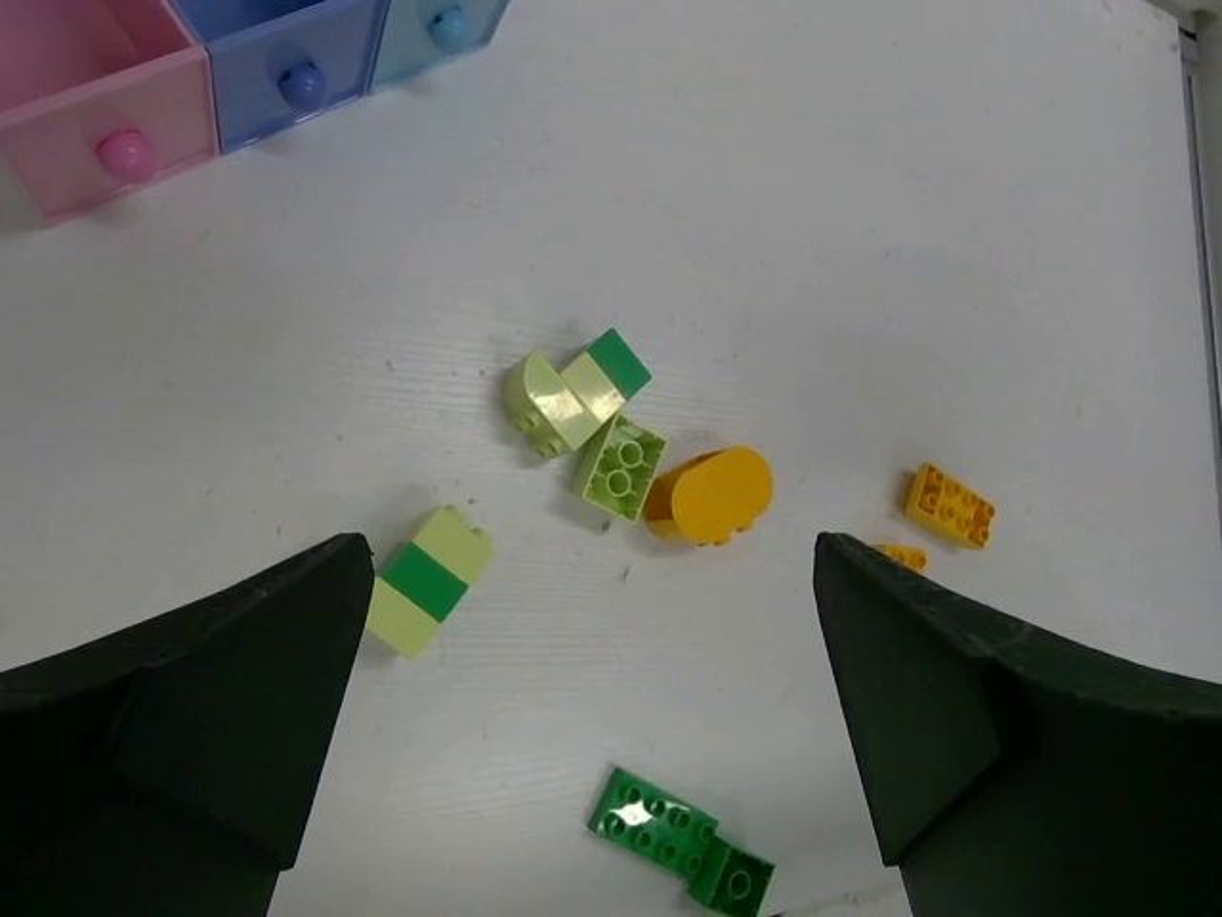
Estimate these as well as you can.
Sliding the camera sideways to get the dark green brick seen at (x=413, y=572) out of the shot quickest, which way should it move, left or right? right
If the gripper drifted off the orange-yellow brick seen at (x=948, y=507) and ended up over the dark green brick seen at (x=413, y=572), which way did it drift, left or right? left
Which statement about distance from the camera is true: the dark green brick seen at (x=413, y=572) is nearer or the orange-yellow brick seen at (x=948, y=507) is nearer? the dark green brick is nearer
